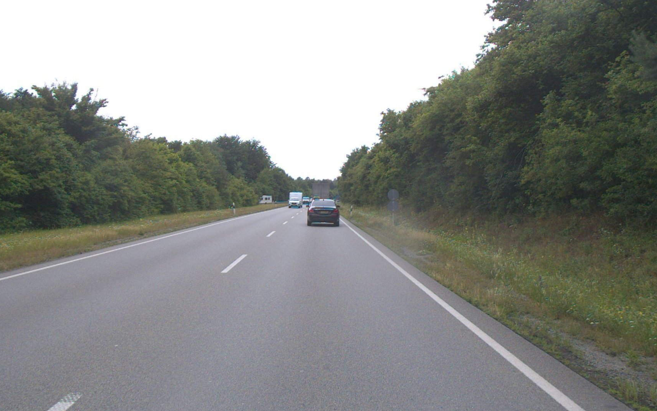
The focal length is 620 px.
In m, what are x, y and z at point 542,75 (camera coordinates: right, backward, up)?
(7.12, -20.69, 4.12)

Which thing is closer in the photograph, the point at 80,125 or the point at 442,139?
the point at 442,139

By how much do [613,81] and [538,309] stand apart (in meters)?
8.63

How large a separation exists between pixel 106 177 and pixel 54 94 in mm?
11789

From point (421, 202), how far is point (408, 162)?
3.49m

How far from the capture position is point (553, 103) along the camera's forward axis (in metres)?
21.7

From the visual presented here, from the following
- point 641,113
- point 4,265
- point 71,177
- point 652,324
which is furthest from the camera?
point 71,177

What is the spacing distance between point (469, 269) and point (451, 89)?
65.3 ft

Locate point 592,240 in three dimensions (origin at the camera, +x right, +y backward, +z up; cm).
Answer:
(667, -1577, -85)

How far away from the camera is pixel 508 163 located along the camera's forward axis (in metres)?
23.0

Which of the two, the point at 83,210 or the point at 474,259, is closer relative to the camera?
the point at 474,259

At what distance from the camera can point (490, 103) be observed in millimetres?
22840

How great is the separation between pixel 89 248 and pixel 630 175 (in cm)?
1466

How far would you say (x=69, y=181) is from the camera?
39121mm

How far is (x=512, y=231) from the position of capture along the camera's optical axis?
72.9ft

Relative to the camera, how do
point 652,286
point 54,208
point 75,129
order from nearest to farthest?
point 652,286 < point 54,208 < point 75,129

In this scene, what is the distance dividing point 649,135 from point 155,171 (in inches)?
2453

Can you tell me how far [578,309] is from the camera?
27.6ft

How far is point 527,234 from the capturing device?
1990 centimetres

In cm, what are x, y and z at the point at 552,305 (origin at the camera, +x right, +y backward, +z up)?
(322, -900, -137)

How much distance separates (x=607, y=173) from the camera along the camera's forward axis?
15483mm

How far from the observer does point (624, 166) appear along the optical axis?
45.6ft

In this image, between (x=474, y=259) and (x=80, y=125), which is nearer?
(x=474, y=259)
